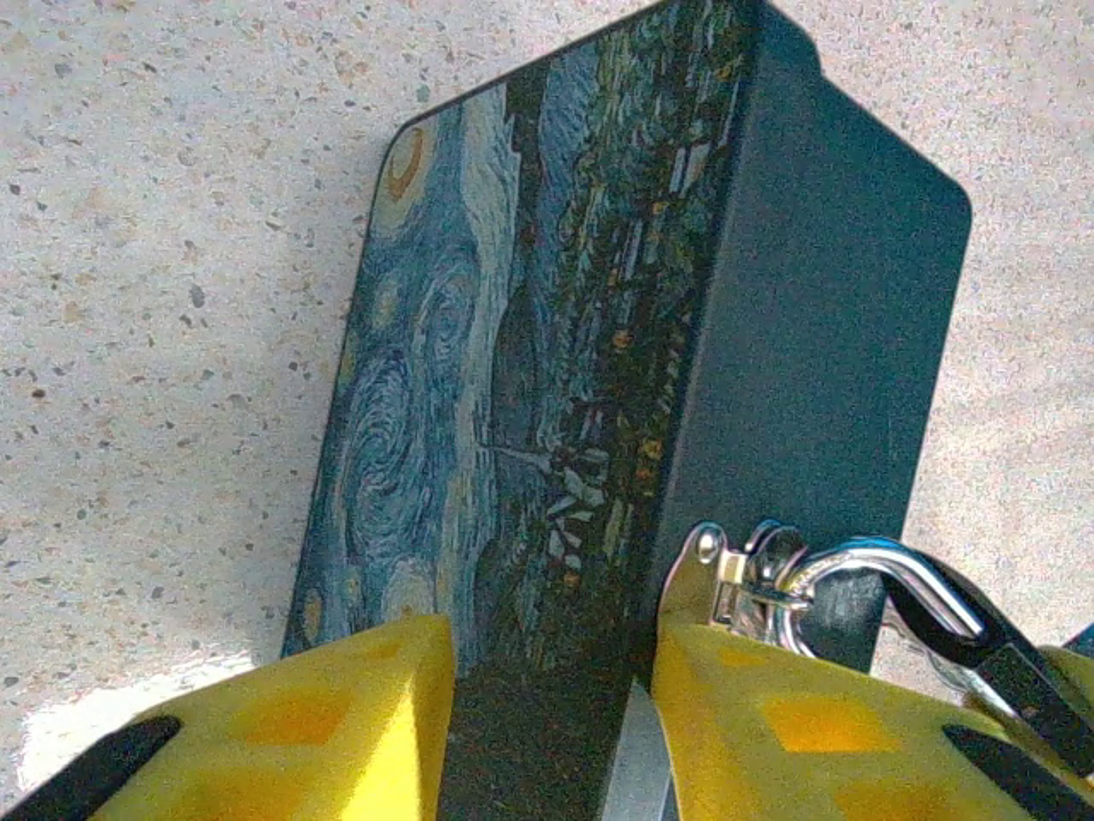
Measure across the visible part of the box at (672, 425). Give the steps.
Real span: about 14.2 cm
Opposite edges: (341, 354), (914, 477)
Span in pixels = sqrt((914 - 341)^2 + (477 - 354)^2) = 586 px
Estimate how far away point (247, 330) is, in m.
0.175
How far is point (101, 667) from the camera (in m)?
0.168
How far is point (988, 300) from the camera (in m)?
0.394
